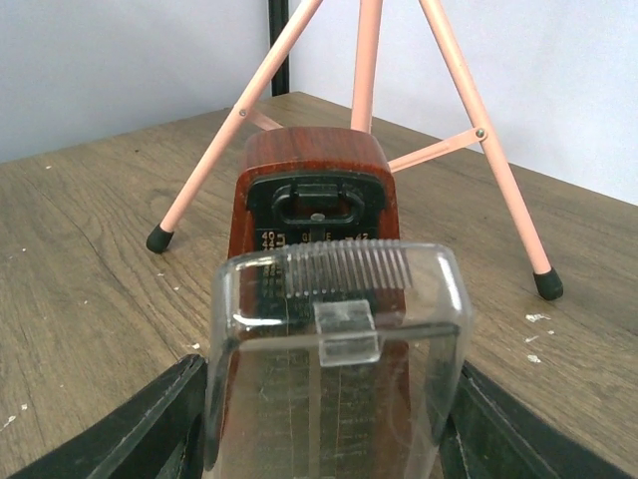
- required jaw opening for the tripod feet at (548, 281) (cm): 1.9
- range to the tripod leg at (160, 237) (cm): 36.5
